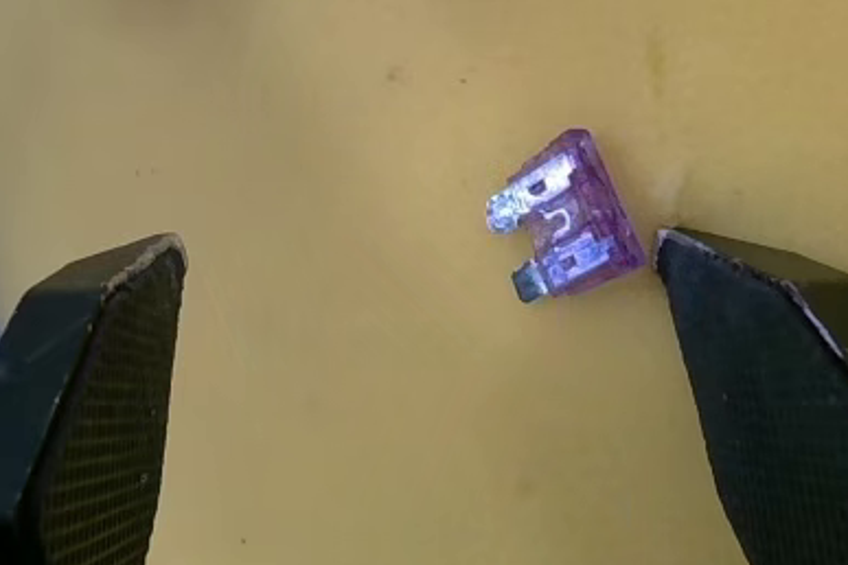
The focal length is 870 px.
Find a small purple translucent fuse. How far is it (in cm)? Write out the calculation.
Pixel: (568, 220)
Endpoints: (530, 160), (589, 290)
Size in pixels = sqrt((589 - 530)^2 + (290 - 160)^2) = 143 px
Physical size: about 1.8 cm
Distance = focal length * physical size / size in pixels = 870 * 1.8 / 143 = 11.0 cm
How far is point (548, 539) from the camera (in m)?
0.106
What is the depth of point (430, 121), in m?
0.126
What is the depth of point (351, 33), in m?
0.139
